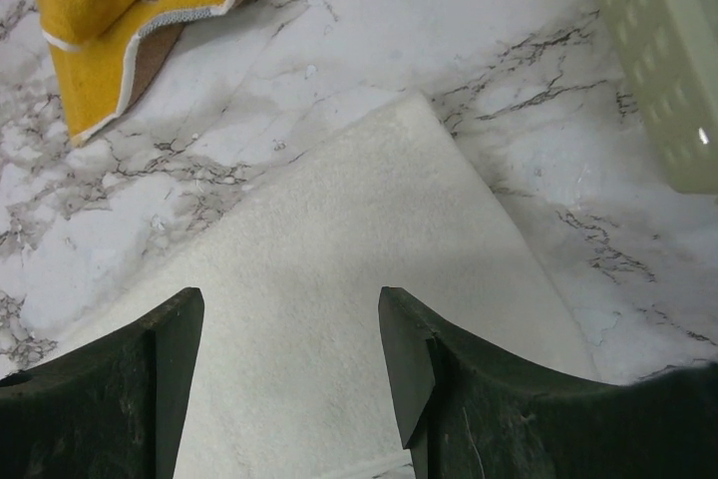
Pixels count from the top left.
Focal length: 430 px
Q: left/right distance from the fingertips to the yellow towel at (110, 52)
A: left by 11.8 centimetres
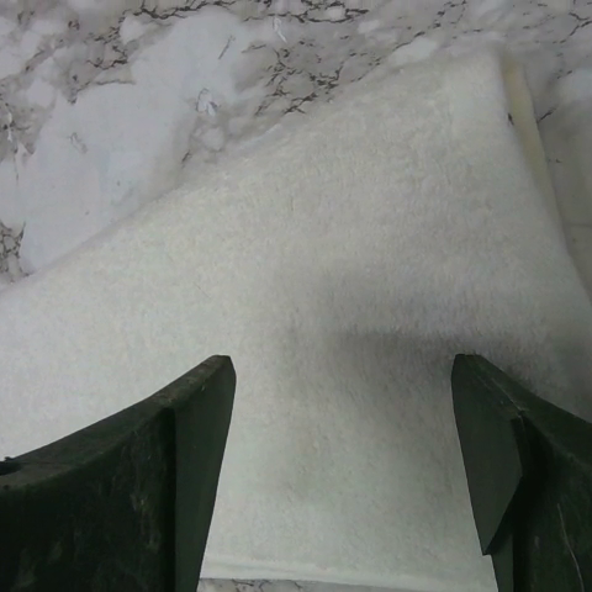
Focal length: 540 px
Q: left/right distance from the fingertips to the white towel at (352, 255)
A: right by 0.2 centimetres
